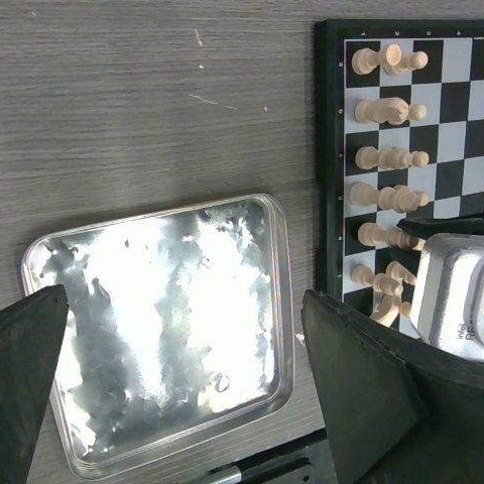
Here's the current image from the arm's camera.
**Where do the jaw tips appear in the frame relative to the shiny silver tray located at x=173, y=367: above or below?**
above

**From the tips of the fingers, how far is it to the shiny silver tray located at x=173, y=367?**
7.5 in

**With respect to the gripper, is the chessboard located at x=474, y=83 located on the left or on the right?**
right

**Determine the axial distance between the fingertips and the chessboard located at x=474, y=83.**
9.7 in

